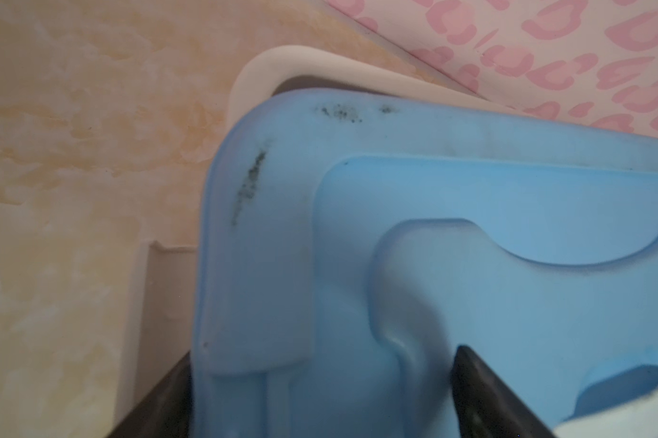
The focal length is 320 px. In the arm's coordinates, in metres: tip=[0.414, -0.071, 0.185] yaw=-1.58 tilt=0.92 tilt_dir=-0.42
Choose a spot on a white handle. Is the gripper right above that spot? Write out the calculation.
White handle: pixel (638, 434)
Spot straight below the gripper: (324, 366)
Gap right in the image ≈ 0.127 m
Gap up in the image ≈ -0.029 m
Image right, in the arm's axes = (cos(yaw), sin(yaw)) = (cos(-1.58), sin(-1.58)) = (-0.009, -1.000)
Image up, in the arm's axes = (-sin(yaw), cos(yaw)) = (1.000, -0.009)
Move = gap right × image right + gap up × image up = 0.127 × (-0.009, -1.000) + (-0.029) × (1.000, -0.009) = (-0.030, -0.127) m
Goal = tip + move = (0.414, -0.071) + (-0.030, -0.127) = (0.384, -0.198) m
Distance to move = √((-0.030)² + (-0.127)²) = 0.130 m
Lined up (within 0.02 m)? 0.130 ≥ 0.02, so no
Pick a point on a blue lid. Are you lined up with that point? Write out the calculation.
Blue lid: pixel (410, 228)
Spot straight below the gripper: (324, 366)
Gap right in the image ≈ 0.021 m
Gap up in the image ≈ 0.037 m
Image right, in the arm's axes = (cos(yaw), sin(yaw)) = (cos(-1.58), sin(-1.58)) = (-0.009, -1.000)
Image up, in the arm's axes = (-sin(yaw), cos(yaw)) = (1.000, -0.009)
Move = gap right × image right + gap up × image up = 0.021 × (-0.009, -1.000) + 0.037 × (1.000, -0.009) = (0.037, -0.021) m
Goal = tip + move = (0.414, -0.071) + (0.037, -0.021) = (0.451, -0.092) m
Distance to move = √(0.037² + (-0.021)²) = 0.043 m
Lined up (within 0.02 m)? 0.043 ≥ 0.02, so no
